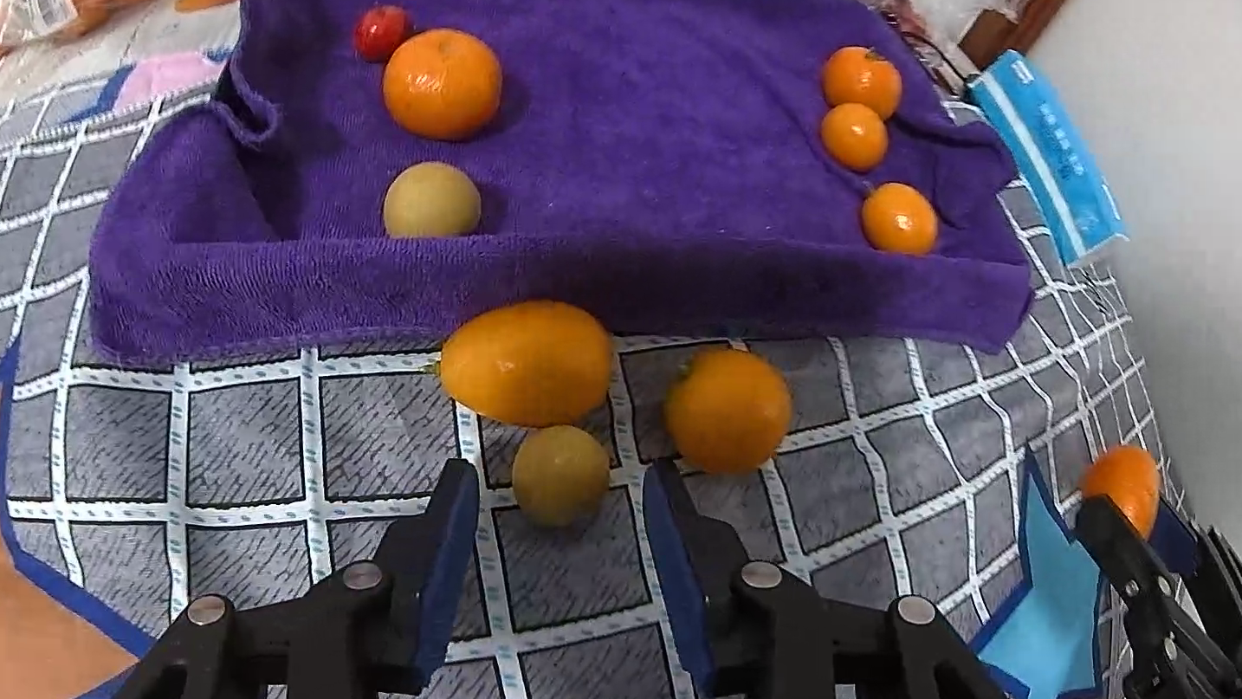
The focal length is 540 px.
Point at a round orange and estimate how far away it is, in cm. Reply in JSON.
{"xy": [727, 411], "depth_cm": 12.8}
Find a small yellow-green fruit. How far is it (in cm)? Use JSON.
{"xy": [561, 475], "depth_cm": 12.0}
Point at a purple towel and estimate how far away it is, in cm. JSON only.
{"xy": [613, 275], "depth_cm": 13.1}
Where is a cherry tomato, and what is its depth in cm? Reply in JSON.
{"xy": [381, 30], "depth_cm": 17.4}
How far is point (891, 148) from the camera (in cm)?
23.3
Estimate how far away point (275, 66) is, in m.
0.154
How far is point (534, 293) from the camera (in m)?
0.130
